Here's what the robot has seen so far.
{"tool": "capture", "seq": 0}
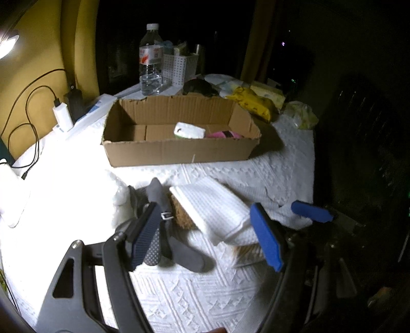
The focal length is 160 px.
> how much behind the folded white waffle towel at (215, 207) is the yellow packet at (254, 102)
0.227m
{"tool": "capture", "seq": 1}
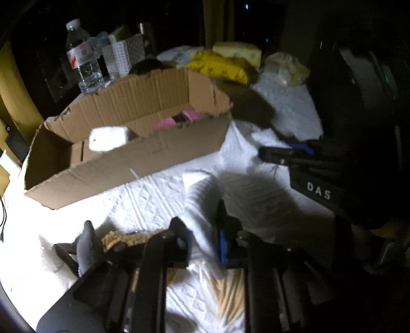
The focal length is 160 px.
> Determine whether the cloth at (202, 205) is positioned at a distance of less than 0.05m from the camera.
no
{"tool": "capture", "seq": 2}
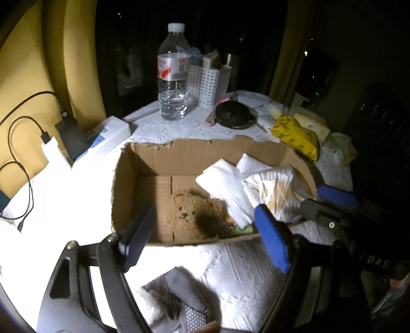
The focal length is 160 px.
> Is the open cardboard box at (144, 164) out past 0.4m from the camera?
no
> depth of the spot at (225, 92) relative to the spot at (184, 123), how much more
0.076m
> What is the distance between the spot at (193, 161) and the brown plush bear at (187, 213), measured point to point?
0.082m
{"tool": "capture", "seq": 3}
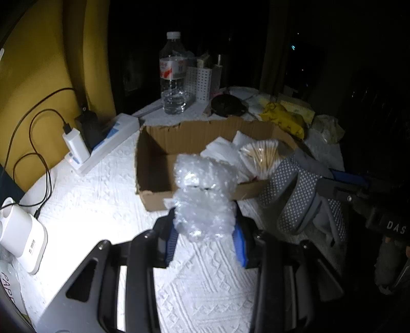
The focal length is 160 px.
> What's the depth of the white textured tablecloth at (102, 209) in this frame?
0.198m
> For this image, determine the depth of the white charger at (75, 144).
0.200m
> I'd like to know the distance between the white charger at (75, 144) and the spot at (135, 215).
0.161m
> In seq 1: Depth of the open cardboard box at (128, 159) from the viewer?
0.130m
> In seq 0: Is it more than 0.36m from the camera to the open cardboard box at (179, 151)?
no
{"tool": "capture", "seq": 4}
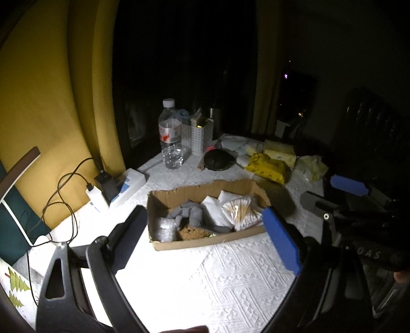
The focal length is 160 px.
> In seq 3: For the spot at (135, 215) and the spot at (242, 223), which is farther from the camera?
the spot at (135, 215)
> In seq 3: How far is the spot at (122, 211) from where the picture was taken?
0.204m
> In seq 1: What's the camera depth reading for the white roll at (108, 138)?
0.120m
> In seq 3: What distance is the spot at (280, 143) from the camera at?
0.236m
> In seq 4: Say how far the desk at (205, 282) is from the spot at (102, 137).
0.373m
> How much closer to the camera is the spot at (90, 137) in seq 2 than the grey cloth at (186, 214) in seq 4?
0.083m
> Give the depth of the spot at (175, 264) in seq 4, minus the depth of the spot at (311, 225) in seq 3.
0.052m
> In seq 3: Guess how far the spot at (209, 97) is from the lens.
0.453m
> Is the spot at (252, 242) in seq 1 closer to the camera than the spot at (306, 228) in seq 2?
yes
